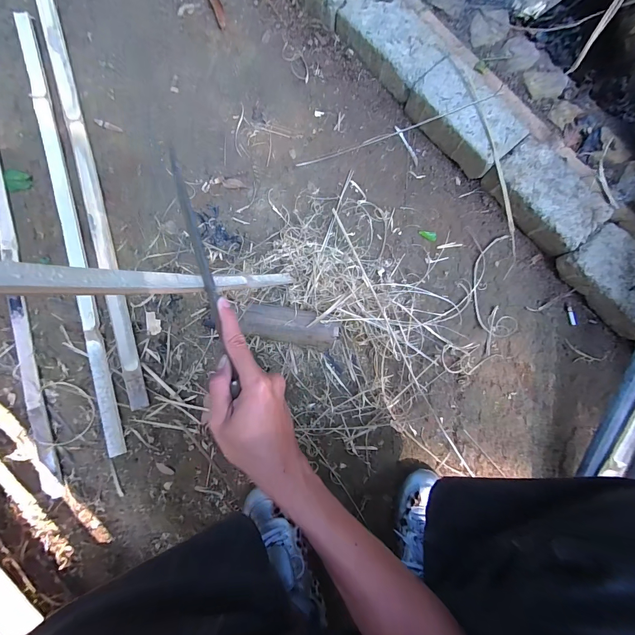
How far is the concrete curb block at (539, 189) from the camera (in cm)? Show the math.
Edge pixels: (503, 158), (586, 240)
Physical size ≈ 22.5 cm
Size in the image = sqrt((586 - 503)^2 + (240 - 158)^2) = 117 px
Focal length ≈ 330 px
Depth = focal length * physical size / size in the image = 330 * 22.5 / 117 = 63.5 cm
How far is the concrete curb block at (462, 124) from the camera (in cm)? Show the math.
Edge pixels: (424, 74), (505, 155)
Physical size ≈ 22.0 cm
Size in the image = sqrt((505 - 424)^2 + (155 - 74)^2) = 115 px
Depth = focal length * physical size / size in the image = 330 * 22.0 / 115 = 63.1 cm
